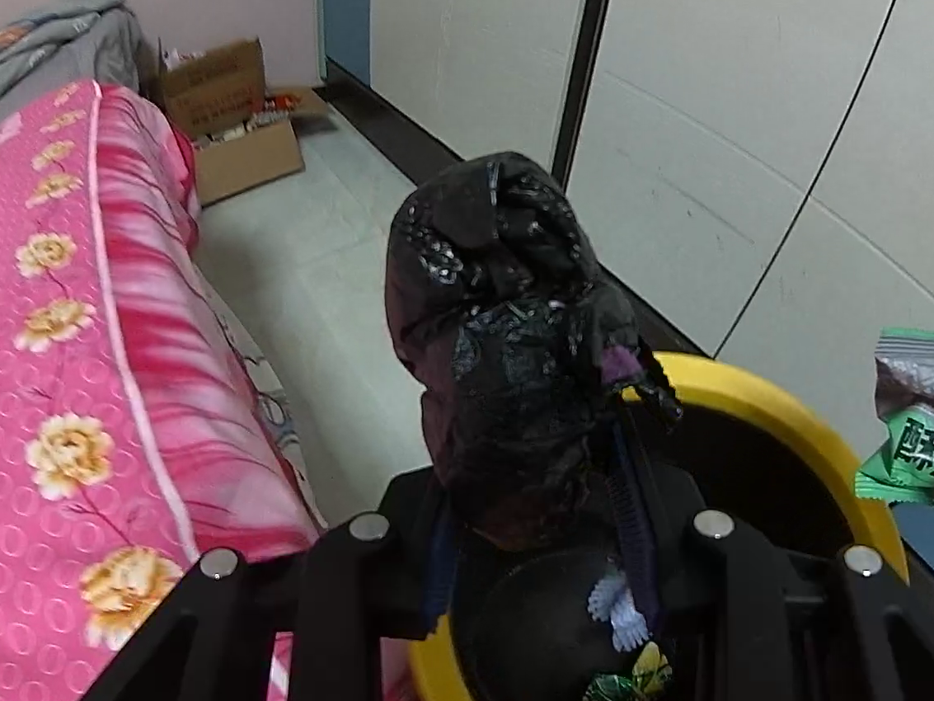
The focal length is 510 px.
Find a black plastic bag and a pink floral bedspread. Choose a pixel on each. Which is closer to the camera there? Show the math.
Black plastic bag: pixel (522, 341), depth ≈ 8.7 cm
Pink floral bedspread: pixel (114, 353), depth ≈ 20.0 cm
Depths: 8.7 < 20.0
Closer: black plastic bag
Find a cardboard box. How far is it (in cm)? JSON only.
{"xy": [215, 92], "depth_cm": 103.6}
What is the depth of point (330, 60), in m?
1.422
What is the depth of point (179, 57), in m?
0.916
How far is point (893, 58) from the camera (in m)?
0.377
